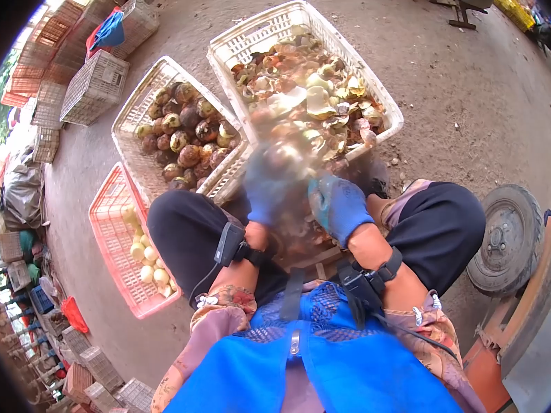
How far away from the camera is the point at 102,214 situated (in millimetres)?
698

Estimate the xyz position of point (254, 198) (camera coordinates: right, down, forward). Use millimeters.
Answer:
(-37, -15, 378)

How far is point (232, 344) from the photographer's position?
0.204 m

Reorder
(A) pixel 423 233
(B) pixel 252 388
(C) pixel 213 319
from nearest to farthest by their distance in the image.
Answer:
1. (B) pixel 252 388
2. (C) pixel 213 319
3. (A) pixel 423 233

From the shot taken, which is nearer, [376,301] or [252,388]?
[252,388]

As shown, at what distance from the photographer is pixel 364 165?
2.239 feet

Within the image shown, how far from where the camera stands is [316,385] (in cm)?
13.3

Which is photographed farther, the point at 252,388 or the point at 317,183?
the point at 317,183

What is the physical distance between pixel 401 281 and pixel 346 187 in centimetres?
17.0

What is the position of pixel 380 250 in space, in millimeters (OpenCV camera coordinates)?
(152, 65, 278)

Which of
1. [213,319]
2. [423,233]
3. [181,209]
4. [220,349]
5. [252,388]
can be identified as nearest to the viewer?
[252,388]

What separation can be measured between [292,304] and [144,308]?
685mm

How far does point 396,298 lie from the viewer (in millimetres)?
258

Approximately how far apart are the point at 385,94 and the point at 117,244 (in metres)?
1.059

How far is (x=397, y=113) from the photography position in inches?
15.17

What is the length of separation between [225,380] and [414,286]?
285 millimetres

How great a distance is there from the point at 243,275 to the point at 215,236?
8.2 centimetres

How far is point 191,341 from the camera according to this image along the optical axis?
215 millimetres

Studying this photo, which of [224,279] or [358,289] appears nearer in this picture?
[358,289]

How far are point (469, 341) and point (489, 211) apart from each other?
807 mm

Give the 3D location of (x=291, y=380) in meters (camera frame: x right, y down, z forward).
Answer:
(0.013, 0.176, 0.161)

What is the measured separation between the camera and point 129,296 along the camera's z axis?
63.3 cm

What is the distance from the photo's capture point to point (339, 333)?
0.214 m
